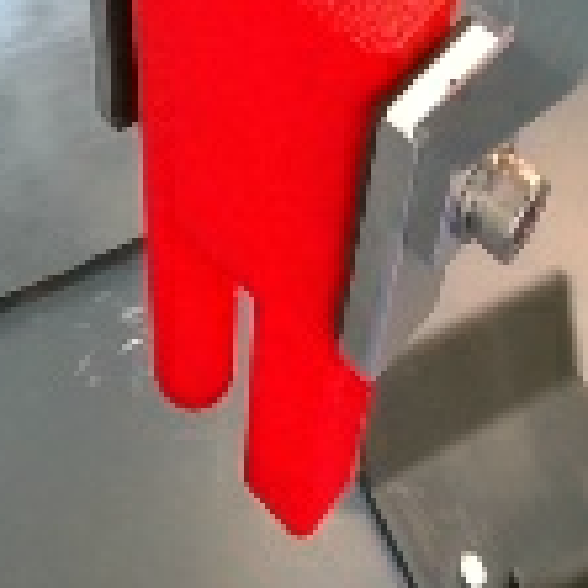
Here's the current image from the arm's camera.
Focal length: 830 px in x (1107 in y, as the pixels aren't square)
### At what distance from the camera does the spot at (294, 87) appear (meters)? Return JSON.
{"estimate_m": 0.12}

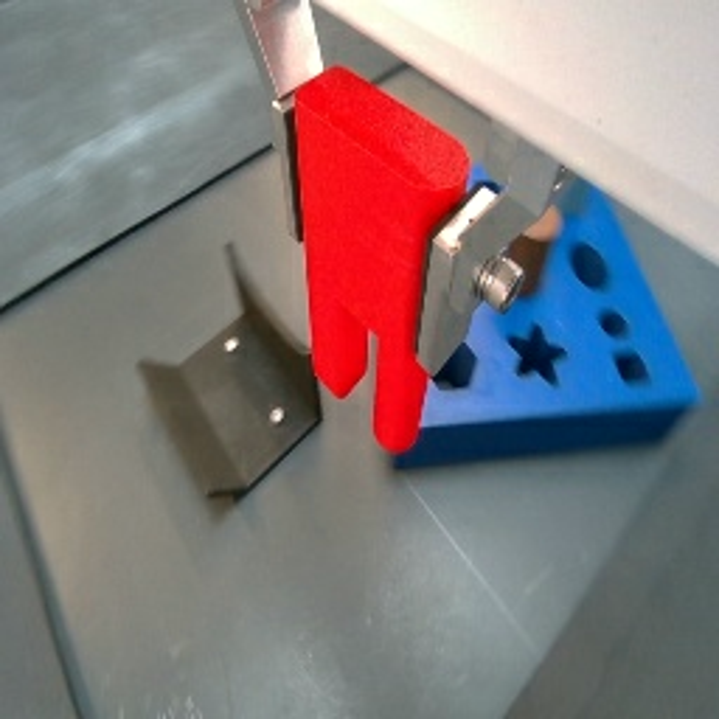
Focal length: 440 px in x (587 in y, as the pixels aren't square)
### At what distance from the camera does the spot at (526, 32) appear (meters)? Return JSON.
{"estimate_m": 0.07}

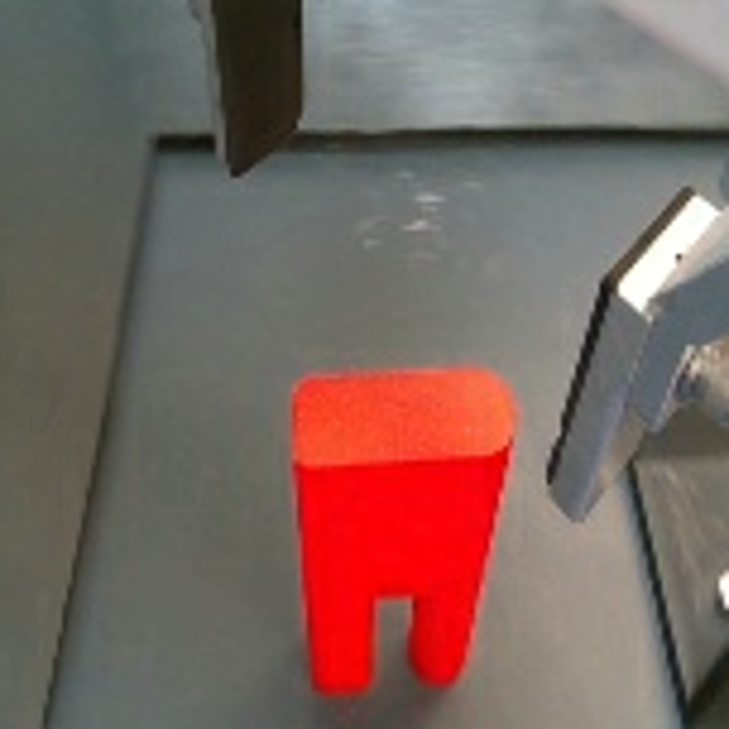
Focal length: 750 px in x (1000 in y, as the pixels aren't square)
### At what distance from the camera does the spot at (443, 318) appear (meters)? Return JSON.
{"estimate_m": 0.33}

